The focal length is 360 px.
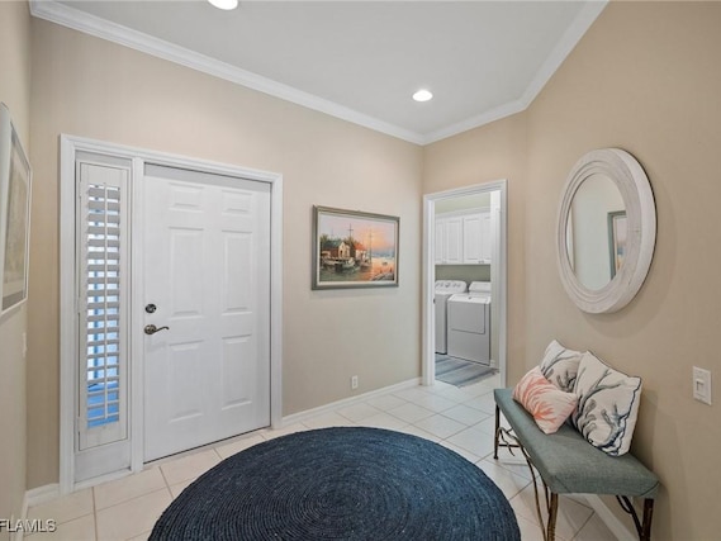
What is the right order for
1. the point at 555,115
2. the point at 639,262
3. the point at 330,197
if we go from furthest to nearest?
the point at 330,197 > the point at 555,115 > the point at 639,262

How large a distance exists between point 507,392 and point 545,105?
7.04ft

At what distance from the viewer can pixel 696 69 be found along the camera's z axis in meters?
1.35

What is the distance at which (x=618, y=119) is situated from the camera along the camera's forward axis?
5.91ft

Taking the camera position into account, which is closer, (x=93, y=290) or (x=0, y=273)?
(x=0, y=273)

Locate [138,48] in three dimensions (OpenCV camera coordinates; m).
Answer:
(-1.43, -1.43, 2.40)

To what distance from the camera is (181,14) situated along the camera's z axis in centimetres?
220

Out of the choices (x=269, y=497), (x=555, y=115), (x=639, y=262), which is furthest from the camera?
(x=555, y=115)

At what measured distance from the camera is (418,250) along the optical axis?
13.4 feet

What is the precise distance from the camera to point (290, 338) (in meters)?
3.10

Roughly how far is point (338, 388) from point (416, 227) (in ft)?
6.24

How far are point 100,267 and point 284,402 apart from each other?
1674 millimetres

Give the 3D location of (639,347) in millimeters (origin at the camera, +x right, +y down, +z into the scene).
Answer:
(1317, 365, 1664)

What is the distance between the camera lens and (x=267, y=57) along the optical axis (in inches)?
103

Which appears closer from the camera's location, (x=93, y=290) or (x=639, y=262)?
(x=639, y=262)

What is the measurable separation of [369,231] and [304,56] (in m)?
1.61

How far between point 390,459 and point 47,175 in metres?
2.75

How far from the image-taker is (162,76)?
250cm

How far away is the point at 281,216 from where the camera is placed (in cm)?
301

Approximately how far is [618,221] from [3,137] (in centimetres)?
253

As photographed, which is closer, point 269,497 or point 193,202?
point 269,497

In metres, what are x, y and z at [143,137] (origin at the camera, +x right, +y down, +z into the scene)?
(-1.41, -0.87, 2.42)

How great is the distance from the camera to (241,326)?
2.89m
